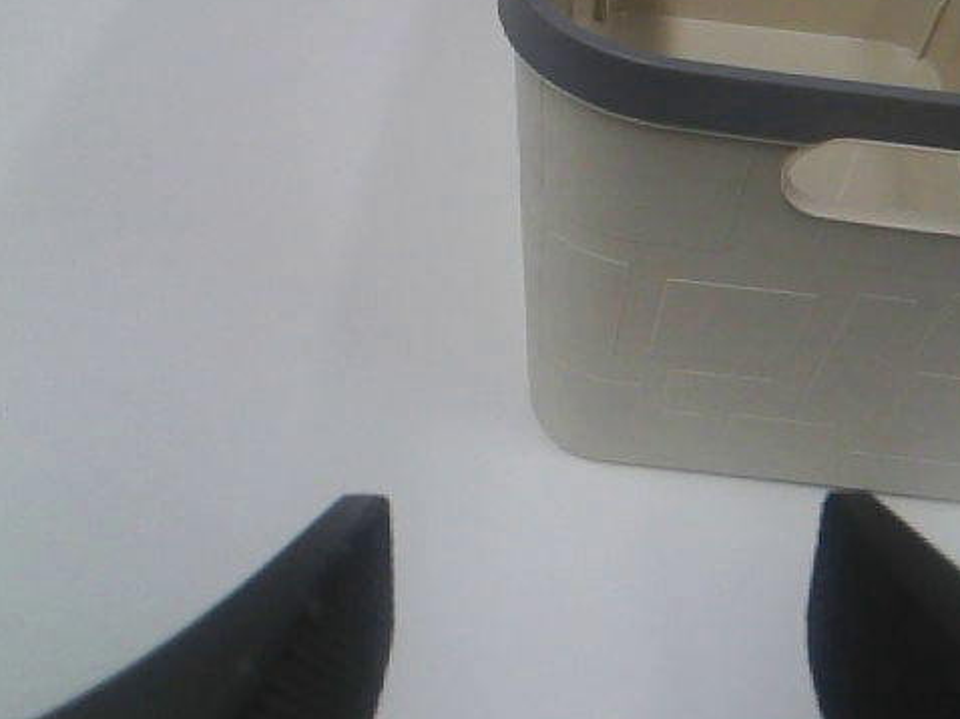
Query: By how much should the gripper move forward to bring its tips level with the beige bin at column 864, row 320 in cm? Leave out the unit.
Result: 18.8
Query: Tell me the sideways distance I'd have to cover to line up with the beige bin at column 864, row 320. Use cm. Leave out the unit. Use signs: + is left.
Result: -8.5
